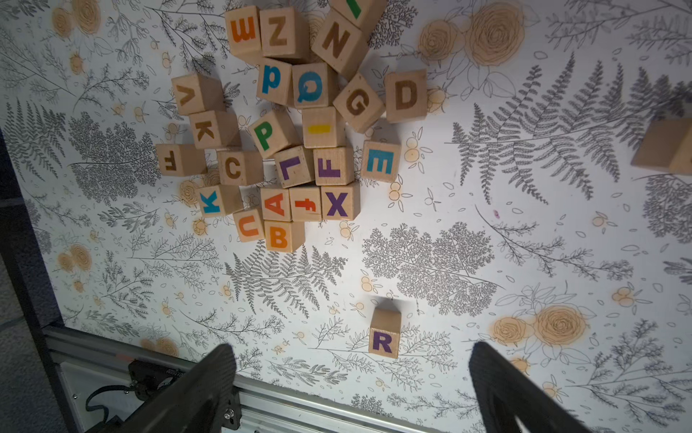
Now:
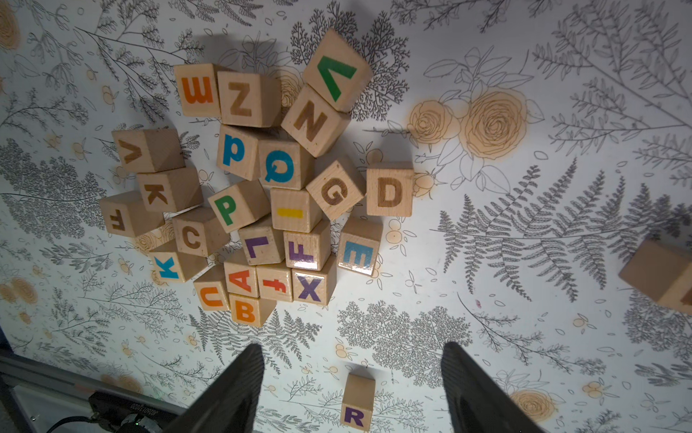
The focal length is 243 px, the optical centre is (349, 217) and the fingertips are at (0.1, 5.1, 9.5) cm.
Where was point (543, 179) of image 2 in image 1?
[545, 77]
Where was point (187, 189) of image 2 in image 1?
[229, 131]
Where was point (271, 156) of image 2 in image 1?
[303, 78]
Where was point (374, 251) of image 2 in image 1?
[394, 160]
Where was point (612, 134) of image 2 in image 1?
[604, 25]
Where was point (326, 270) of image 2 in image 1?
[351, 186]
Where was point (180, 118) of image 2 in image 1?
[224, 70]
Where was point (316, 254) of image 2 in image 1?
[342, 168]
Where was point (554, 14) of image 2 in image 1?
out of view
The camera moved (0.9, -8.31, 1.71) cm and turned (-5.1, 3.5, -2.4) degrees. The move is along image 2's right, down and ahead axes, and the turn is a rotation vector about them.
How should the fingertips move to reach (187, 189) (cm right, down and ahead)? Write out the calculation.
In image 1: (229, 131)
Lens distortion: small
With the camera's turn undone = (229, 131) rotated by (5.1, -3.5, 2.4) degrees = (209, 97)
Disparity in y = 97 - 189 = -92 px
Pixels from centre = 97 - 217 = -120 px
Depth = (focal length × move down - pixels from centre × move ahead) / disparity = (243 × (-8.31) - (-120) × 1.71) / (-92) = (-2019.33 - (-205.2)) / (-92) = -1814.13 / (-92) = 19.7 cm
Right of the camera ≈ -13.2 cm
Down from the camera ≈ -2.1 cm
From the fingertips = (right, down, depth) - fingertips = (-13.2, -2.1, 19.7) - (0.1, 5.1, 9.5) = (-13.3, -7.2, 10.2) cm
Would the fingertips close on that exact spot? no
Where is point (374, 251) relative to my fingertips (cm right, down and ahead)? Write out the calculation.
In image 1: (394, 160)
Lens distortion: small
With the camera's turn undone = (394, 160) rotated by (5.1, -3.5, 2.4) degrees = (383, 139)
Disparity in y = 139 - 251 = -112 px
Pixels from centre = 139 - 217 = -78 px
Depth = (focal length × move down - pixels from centre × move ahead) / disparity = (243 × (-8.31) - (-78) × 1.71) / (-112) = (-2019.33 - (-133.38)) / (-112) = -1885.95 / (-112) = 16.8 cm
Right of the camera ≈ 1.7 cm
Down from the camera ≈ 2.2 cm
From the fingertips = (right, down, depth) - fingertips = (1.7, 2.2, 16.8) - (0.1, 5.1, 9.5) = (1.6, -2.9, 7.3) cm
Would the fingertips close on that exact spot? no
